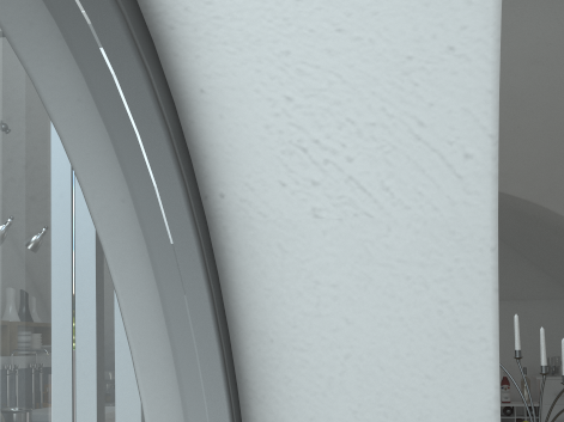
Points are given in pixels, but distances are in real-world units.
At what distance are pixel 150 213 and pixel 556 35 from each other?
8201 millimetres

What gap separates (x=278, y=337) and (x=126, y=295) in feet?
44.6

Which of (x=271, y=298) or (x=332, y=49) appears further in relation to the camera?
(x=271, y=298)

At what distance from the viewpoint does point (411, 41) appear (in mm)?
807

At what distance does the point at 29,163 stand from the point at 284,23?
31.0 metres

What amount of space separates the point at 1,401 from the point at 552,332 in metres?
24.0

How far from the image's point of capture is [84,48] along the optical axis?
48.2ft

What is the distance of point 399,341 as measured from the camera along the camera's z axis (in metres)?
1.04

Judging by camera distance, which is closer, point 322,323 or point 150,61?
point 150,61

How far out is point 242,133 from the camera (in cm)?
90

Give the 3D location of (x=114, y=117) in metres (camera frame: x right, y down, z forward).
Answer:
(-2.31, -1.29, 14.50)

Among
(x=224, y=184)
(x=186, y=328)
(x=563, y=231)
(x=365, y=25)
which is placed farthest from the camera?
(x=186, y=328)

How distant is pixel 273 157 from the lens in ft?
3.02

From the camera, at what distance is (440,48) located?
2.66ft

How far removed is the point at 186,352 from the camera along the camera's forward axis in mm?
13296

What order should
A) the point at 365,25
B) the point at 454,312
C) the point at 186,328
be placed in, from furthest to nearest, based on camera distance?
the point at 186,328, the point at 454,312, the point at 365,25

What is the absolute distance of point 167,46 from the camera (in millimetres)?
827

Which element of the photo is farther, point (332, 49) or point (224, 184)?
point (224, 184)

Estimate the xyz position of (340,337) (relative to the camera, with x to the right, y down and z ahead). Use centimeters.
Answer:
(6, 12, 105)

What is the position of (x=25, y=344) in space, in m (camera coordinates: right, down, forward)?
(-7.59, 3.98, 30.89)

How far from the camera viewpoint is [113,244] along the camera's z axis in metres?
14.7

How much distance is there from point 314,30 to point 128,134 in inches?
539

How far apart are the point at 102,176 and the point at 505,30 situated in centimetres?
898
